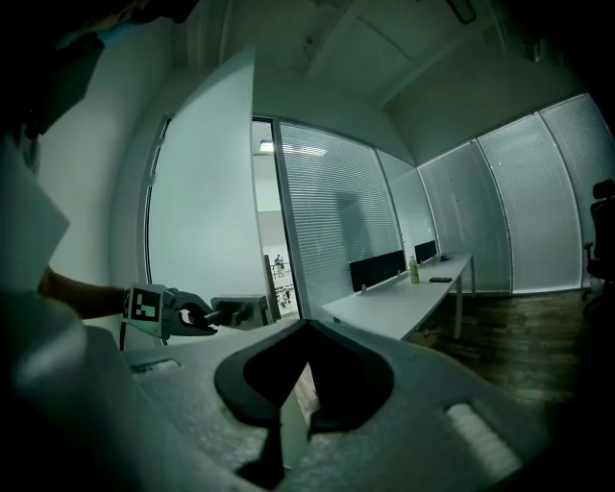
For this photo, is point column 324, row 209 or point column 183, row 199 closer to the camera?
point column 183, row 199
For this photo, is point column 341, row 285 or point column 230, row 189 closer to the camera?
point column 230, row 189
For this photo, is point column 368, row 259 or point column 423, row 222 closer to the camera?
point column 368, row 259
Is point column 365, row 254 nearer than 90 centimeters to the camera or not? Write 1 for yes and 0 for no.
0
Roughly how far is point column 324, row 209 from point column 230, row 189 in the actual scene (centimeters)? Just the number.
69.1
